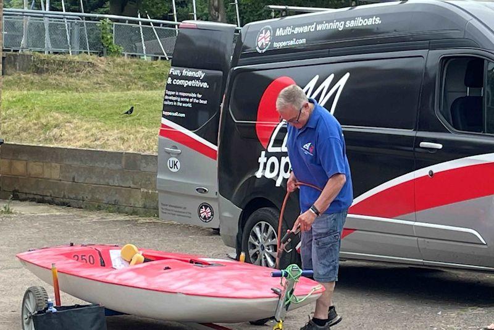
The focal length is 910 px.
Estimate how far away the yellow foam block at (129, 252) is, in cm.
744.9
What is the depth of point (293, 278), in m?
5.980
